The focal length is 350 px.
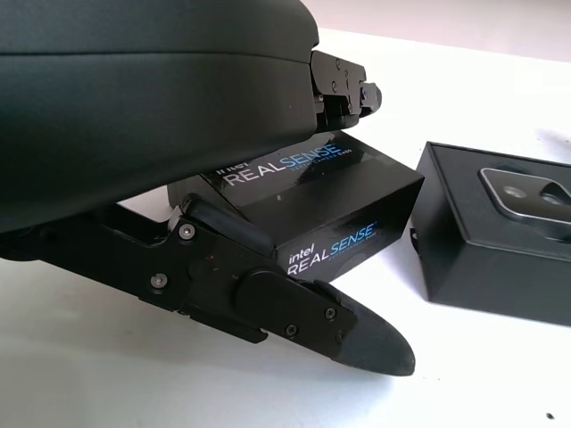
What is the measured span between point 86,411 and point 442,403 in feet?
0.422

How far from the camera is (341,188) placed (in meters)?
0.153

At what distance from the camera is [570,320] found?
0.155m

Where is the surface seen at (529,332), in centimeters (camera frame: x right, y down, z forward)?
(11.0, 5.5, 15.6)

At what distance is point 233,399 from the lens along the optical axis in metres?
0.127

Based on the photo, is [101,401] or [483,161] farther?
[483,161]

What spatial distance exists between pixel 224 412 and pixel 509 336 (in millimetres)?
126

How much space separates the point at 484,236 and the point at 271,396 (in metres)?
0.103

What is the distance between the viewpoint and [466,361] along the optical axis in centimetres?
14.4

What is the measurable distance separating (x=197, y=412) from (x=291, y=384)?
0.035 m

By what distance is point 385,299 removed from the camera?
163 millimetres

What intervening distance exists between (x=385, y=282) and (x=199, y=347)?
0.091m

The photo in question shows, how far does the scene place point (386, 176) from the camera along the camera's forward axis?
0.540 ft

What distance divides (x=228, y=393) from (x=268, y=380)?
16 millimetres

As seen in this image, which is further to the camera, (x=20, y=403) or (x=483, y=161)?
(x=483, y=161)

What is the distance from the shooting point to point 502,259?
0.452 feet

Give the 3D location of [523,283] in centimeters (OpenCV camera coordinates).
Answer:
(10.0, 3.1, 14.5)

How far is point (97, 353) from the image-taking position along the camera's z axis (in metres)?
0.135

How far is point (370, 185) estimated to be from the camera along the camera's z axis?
0.158 metres

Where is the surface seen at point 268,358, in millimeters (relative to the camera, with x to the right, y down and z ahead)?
(-7, 59, 139)
